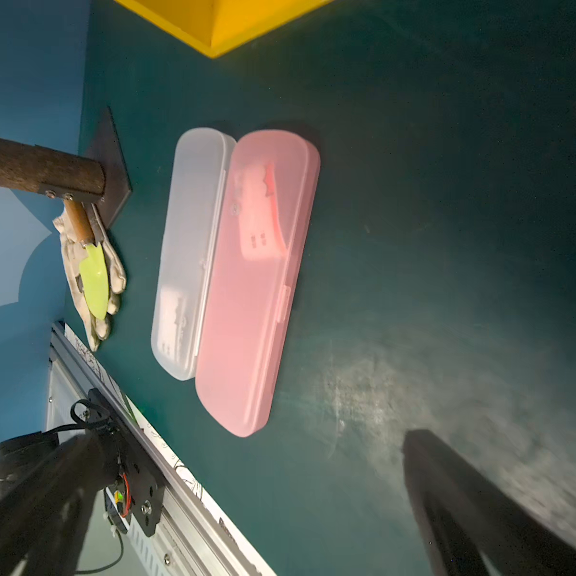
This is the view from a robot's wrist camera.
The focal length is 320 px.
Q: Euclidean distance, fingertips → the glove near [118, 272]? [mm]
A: Approx. 369mm.
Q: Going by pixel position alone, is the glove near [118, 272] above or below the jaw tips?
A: Above.
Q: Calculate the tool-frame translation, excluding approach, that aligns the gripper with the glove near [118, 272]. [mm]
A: Left 167mm, down 102mm.
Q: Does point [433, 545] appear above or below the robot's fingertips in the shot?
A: Below.
